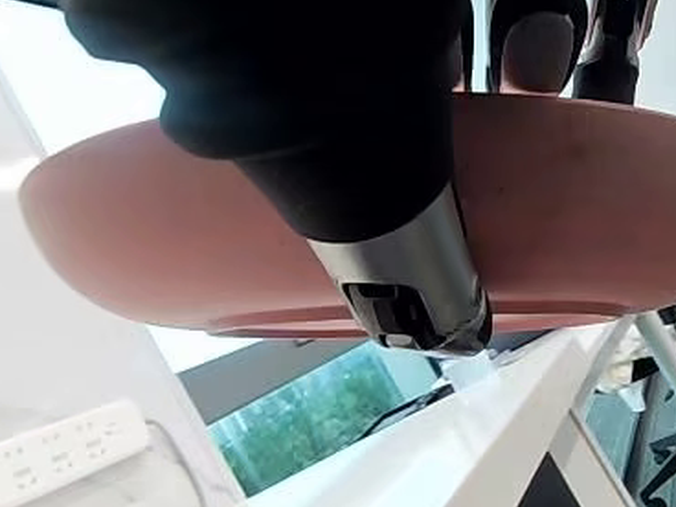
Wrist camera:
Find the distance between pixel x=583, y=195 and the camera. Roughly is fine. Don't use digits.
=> nine centimetres
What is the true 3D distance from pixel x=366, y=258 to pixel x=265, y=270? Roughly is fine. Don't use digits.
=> three centimetres
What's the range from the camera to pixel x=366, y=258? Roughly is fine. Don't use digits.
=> eight centimetres
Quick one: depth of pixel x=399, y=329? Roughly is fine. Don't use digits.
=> ten centimetres
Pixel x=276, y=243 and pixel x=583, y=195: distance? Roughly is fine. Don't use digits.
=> five centimetres
